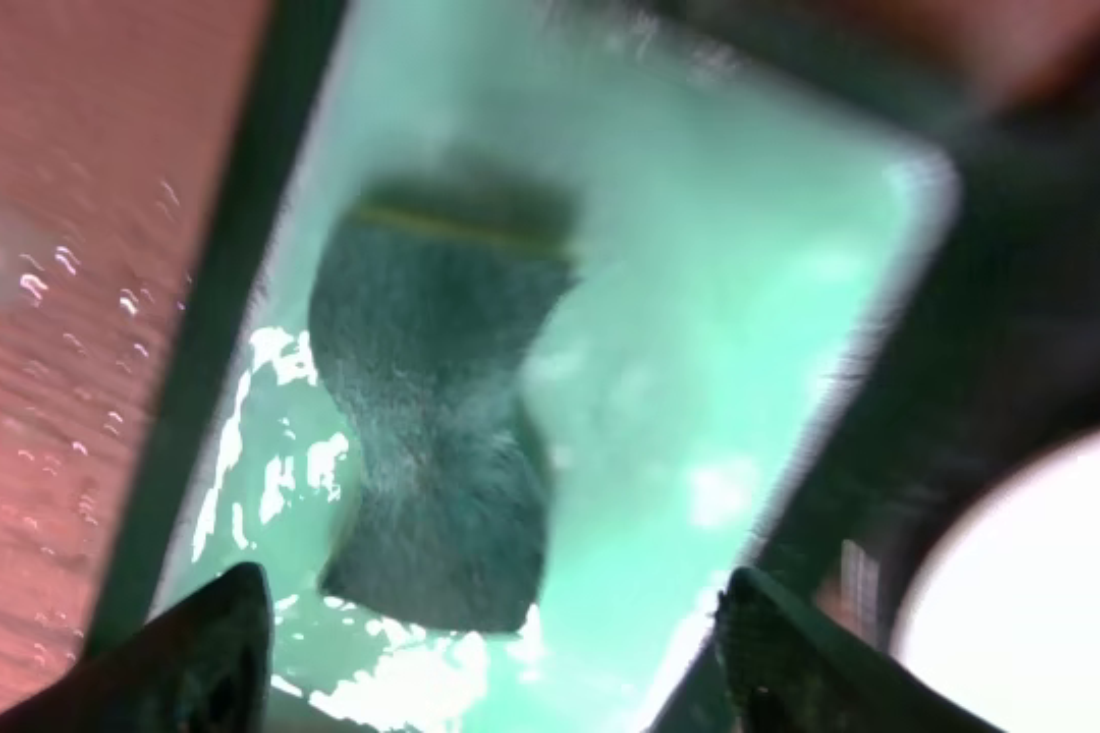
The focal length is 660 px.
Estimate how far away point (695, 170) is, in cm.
18.1
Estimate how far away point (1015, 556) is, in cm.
21.5
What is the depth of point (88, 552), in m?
0.219
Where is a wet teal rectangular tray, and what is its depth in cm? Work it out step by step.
Location: (764, 202)
Opposite edges: (197, 273), (803, 452)
Span in pixels = sqrt((803 - 197)^2 + (452 - 273)^2) = 632 px
Actual span: about 19.1 cm
Depth = focal length * actual span / span in pixels = 660 * 19.1 / 632 = 19.9 cm
